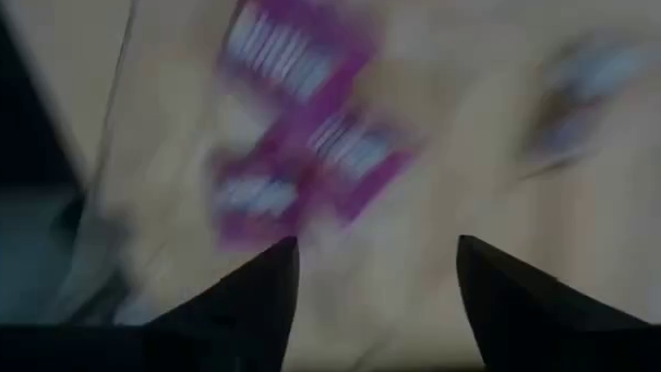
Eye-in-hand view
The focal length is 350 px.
1. Estimate the camera's range to the surface at column 645, row 169.
around 0.223 meters
2. Quick one: the surface at column 430, row 111 nearer the lens than the surface at column 286, row 292?
no
3. I want to know how far the surface at column 566, row 234 is from the surface at column 241, row 45.
around 0.252 meters
4. Looking at this photo, what's the depth of the surface at column 566, row 234?
around 0.247 meters
5. If I'm looking through this camera, how far away is the surface at column 63, row 189?
around 0.267 meters
